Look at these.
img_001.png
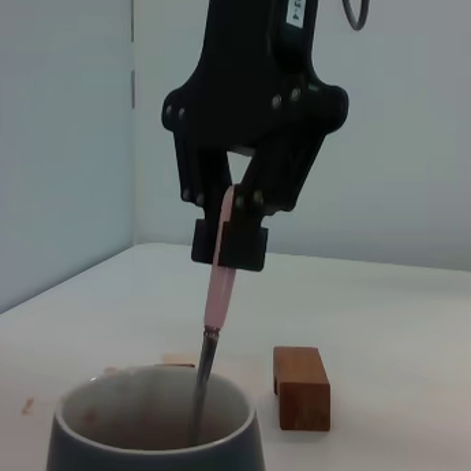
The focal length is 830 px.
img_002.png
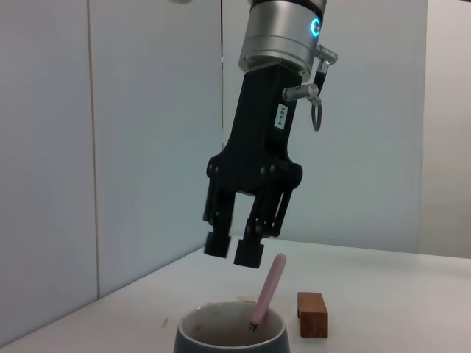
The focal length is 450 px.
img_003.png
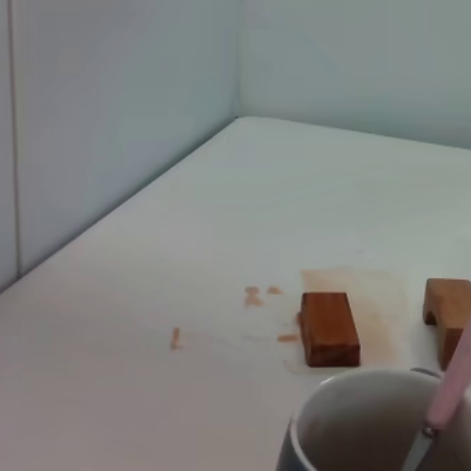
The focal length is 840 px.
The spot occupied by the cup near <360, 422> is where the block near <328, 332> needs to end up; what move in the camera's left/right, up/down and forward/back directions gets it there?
right 1 centimetre, then down 0 centimetres, then back 16 centimetres
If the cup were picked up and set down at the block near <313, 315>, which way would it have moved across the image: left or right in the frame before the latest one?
right
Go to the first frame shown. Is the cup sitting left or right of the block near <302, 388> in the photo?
left
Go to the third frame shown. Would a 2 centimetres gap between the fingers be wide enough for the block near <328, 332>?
no
